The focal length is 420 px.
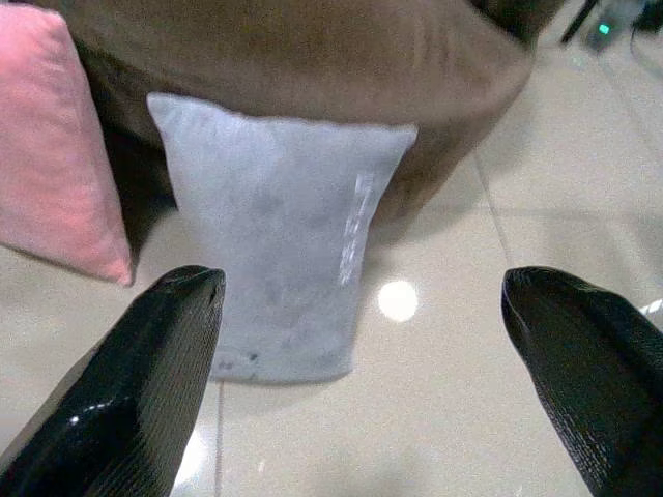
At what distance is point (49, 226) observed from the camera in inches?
22.28

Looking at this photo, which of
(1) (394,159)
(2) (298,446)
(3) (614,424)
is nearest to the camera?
(3) (614,424)

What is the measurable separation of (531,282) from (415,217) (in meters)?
0.790

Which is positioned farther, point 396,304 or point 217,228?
point 396,304

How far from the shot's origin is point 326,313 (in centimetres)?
54.5

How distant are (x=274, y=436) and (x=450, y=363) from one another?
0.319 m

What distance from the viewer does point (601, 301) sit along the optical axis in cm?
7.5

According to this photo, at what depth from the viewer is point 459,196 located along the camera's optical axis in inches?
35.99

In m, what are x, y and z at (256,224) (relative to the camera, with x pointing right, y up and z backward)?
(-0.079, 0.023, -0.452)

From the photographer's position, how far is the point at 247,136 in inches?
16.91

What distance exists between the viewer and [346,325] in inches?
23.06

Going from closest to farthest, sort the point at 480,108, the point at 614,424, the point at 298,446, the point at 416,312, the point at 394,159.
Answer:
the point at 614,424, the point at 394,159, the point at 480,108, the point at 298,446, the point at 416,312

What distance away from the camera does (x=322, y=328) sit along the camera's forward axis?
56.0cm

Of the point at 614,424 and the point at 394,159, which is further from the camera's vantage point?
the point at 394,159

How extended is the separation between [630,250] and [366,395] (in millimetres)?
693

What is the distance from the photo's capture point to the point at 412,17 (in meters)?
0.519

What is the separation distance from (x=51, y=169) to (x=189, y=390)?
1.770 ft

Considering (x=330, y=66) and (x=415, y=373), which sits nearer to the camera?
(x=330, y=66)

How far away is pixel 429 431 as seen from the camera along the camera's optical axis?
667 millimetres

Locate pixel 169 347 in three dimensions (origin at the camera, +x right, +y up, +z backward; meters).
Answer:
(-0.026, -0.017, -0.068)

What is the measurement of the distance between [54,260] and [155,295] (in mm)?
667

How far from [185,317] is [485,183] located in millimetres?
958

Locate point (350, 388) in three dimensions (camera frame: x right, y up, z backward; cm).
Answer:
(3.4, -23.2, -67.8)
